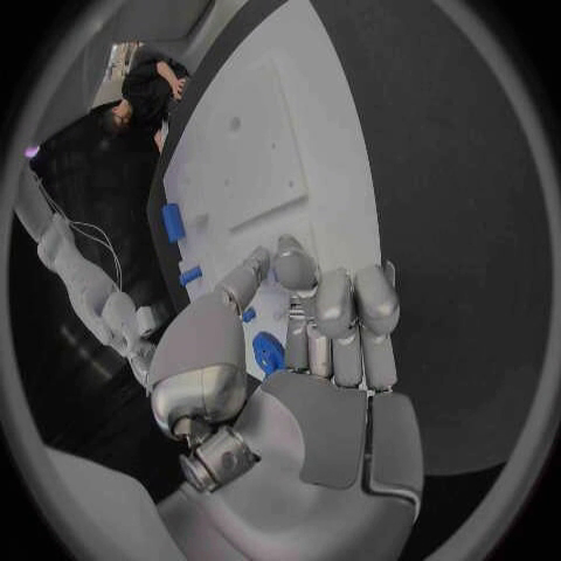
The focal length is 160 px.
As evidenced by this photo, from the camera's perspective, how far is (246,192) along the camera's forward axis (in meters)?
0.14

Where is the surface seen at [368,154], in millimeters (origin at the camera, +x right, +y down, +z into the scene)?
(59, -69, 85)

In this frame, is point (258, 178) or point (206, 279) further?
point (206, 279)

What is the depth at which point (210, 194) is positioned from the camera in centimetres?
18.2

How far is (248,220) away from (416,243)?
0.15 metres

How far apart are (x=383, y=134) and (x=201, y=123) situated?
0.21 metres

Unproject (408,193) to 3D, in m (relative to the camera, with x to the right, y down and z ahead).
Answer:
(0.083, -0.046, 0.078)

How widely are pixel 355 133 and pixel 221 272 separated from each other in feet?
0.69

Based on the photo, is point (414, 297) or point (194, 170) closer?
point (414, 297)

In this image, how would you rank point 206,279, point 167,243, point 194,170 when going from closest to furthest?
point 194,170, point 206,279, point 167,243

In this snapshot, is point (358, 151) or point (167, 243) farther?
point (167, 243)

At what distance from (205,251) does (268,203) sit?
0.15 meters

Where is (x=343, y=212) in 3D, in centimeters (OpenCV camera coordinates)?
(4.5, -4.0, 10.7)

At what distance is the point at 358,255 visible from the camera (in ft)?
0.36

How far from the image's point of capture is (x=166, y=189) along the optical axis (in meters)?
0.28

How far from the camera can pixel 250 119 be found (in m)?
0.12

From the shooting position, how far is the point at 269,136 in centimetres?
11.1

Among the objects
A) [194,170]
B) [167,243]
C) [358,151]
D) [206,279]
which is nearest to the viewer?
[358,151]

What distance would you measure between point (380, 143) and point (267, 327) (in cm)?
19.5

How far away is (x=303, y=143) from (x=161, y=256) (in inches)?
23.10

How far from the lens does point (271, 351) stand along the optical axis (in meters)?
0.19

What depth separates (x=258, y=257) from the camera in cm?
13.8

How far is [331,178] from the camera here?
104 millimetres
